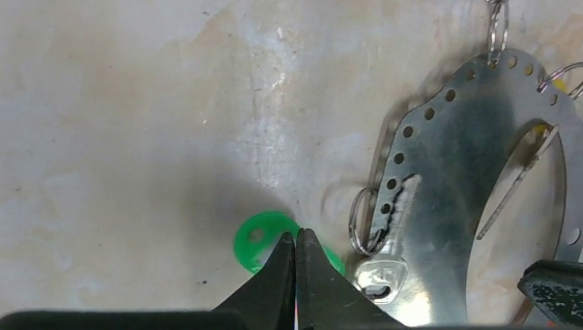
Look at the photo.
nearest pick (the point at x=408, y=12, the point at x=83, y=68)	the point at x=83, y=68
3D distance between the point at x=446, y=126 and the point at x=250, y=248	82mm
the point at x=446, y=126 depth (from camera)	160mm
